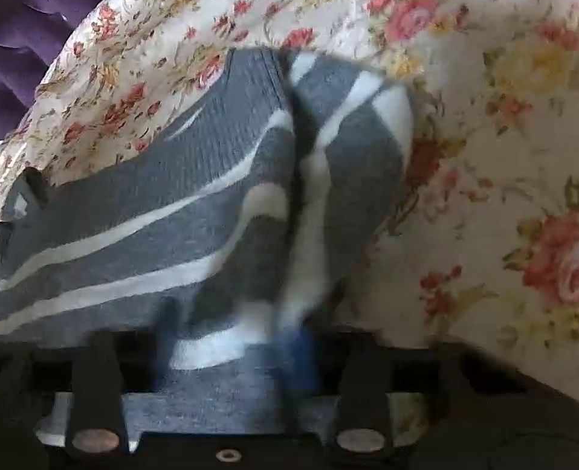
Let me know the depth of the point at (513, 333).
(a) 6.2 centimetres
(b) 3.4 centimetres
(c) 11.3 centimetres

c

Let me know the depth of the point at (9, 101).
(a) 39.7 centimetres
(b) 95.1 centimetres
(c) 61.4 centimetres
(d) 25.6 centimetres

c

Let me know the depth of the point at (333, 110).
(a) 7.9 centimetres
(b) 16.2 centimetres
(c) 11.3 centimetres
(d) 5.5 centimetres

b

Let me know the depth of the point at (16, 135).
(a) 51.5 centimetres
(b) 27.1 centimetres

a

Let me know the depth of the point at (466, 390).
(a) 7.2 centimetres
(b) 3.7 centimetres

a

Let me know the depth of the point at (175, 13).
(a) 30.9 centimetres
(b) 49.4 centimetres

a

